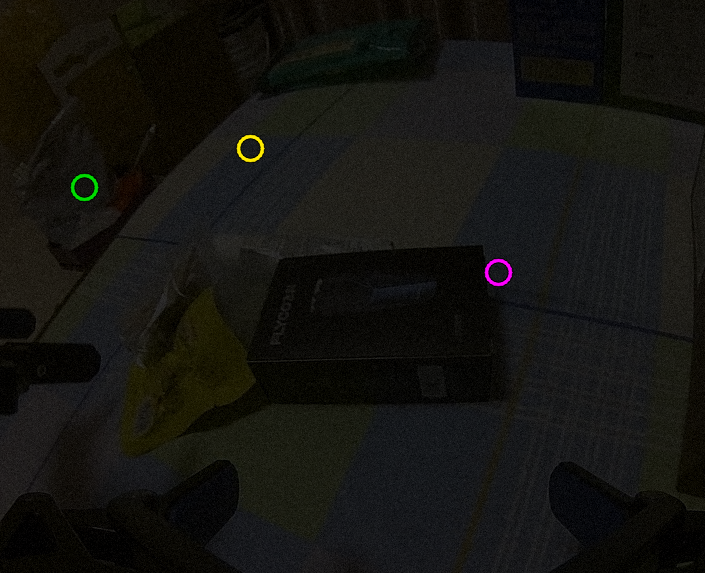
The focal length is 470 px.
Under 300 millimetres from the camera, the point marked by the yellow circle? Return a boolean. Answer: false
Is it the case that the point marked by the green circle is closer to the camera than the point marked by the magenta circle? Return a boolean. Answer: false
